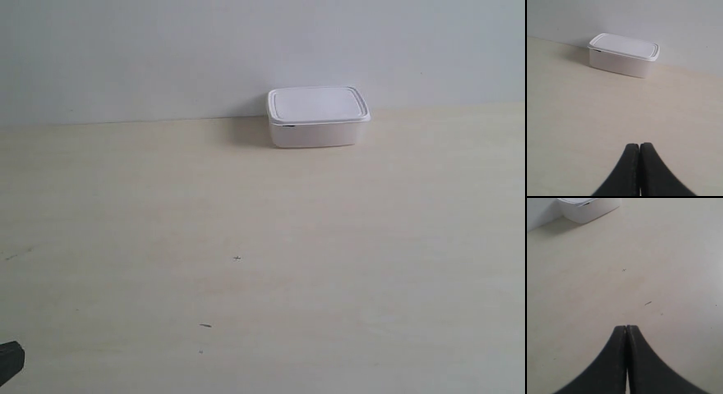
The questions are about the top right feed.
Prompt: How wide does the box at (624, 55) measure, in inches? Number only.
Response: 6.8

Prompt: Say the depth of the box at (624, 55). [inches] Number only.
Response: 22.8

